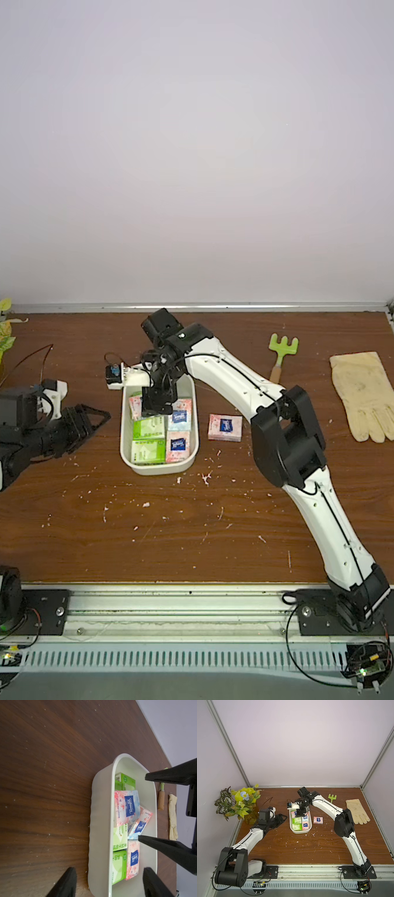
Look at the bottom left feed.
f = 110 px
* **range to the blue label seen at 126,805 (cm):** 18.4
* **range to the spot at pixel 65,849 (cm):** 16.9
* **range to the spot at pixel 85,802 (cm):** 20.1
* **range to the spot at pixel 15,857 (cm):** 13.2
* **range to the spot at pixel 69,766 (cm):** 18.8
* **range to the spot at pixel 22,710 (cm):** 15.4
